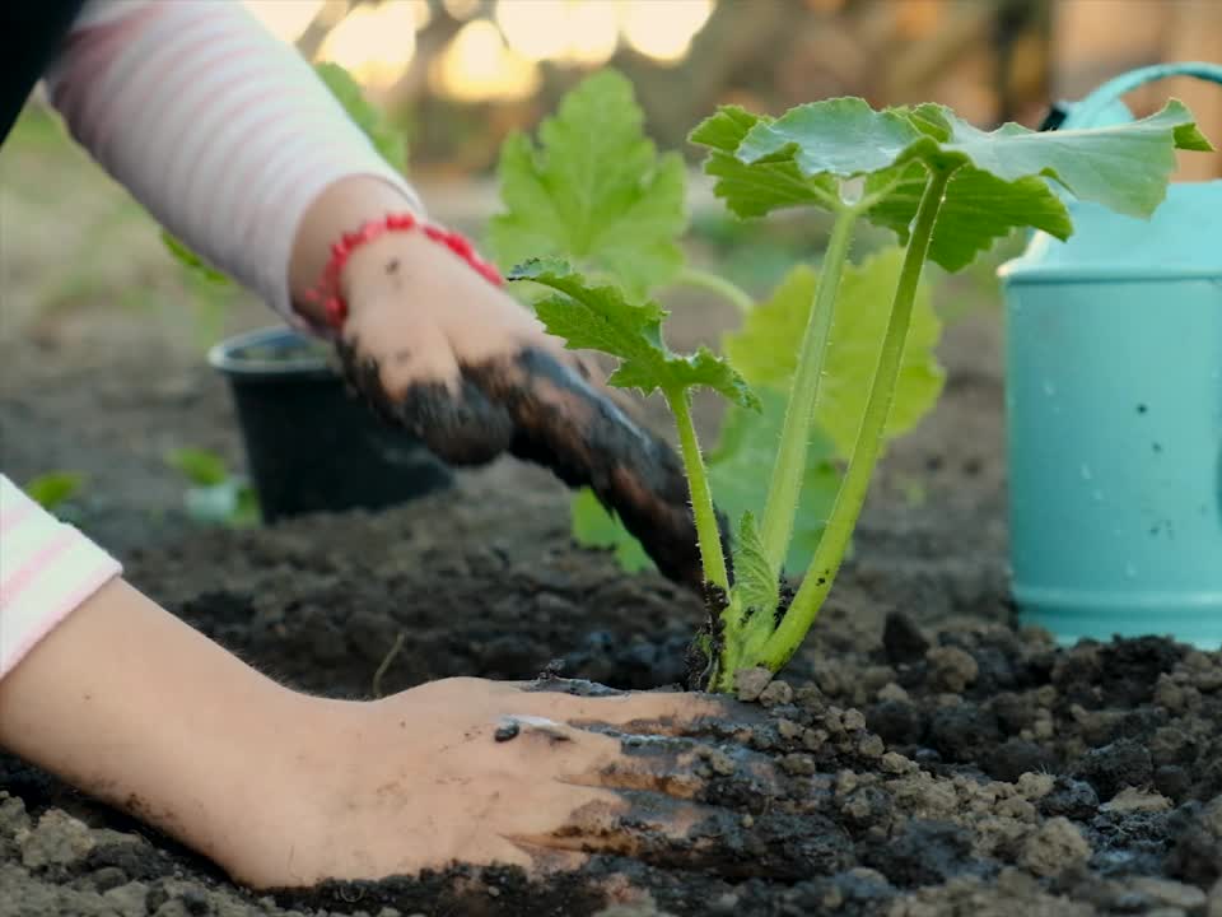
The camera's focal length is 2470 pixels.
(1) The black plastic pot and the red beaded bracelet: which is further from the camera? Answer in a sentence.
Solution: The black plastic pot sits farther back.
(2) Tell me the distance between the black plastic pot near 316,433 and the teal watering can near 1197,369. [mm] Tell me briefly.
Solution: Straight line: 453 millimeters.
